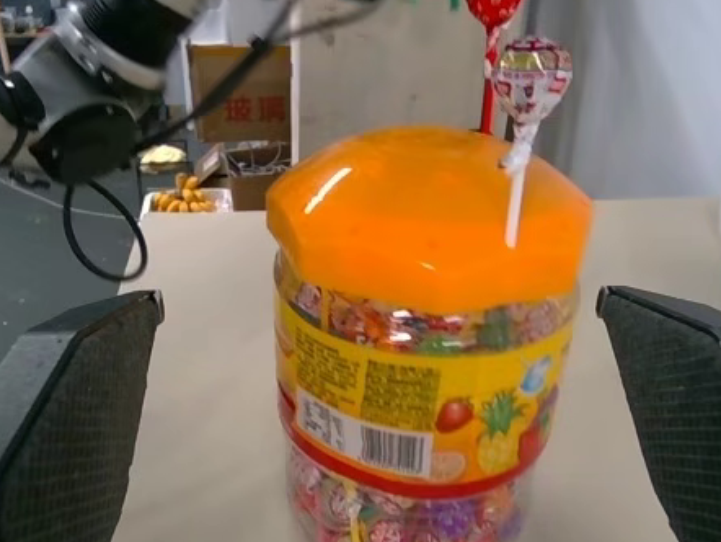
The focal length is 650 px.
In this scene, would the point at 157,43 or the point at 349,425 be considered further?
the point at 157,43

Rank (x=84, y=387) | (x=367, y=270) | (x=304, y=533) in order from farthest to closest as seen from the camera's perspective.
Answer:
1. (x=304, y=533)
2. (x=367, y=270)
3. (x=84, y=387)

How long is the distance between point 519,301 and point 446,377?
0.038 m

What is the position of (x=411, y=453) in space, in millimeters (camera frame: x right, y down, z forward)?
(19, 69, 244)

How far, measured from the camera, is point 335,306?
232mm

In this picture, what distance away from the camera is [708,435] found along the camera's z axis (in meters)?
0.074

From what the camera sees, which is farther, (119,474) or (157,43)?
(157,43)

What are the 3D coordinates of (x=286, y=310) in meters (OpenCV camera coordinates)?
(-0.029, 0.016, 0.254)

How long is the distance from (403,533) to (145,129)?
10.92 inches

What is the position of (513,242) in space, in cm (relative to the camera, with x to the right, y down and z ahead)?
(5.3, -1.0, 22.5)

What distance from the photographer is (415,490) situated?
0.255 metres

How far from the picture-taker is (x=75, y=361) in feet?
0.233

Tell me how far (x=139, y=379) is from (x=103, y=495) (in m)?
0.020

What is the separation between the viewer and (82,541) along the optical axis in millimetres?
70

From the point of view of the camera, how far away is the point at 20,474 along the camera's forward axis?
60 mm

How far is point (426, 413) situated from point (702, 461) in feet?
0.537

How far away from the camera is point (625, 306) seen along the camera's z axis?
98 mm

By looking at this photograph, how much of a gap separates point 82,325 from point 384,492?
0.670 feet

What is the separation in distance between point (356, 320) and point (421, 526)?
10.3 centimetres

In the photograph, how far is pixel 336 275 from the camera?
227mm

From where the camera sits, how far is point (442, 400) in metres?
0.232

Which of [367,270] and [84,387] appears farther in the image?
[367,270]

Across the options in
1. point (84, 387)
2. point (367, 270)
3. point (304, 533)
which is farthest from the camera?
point (304, 533)
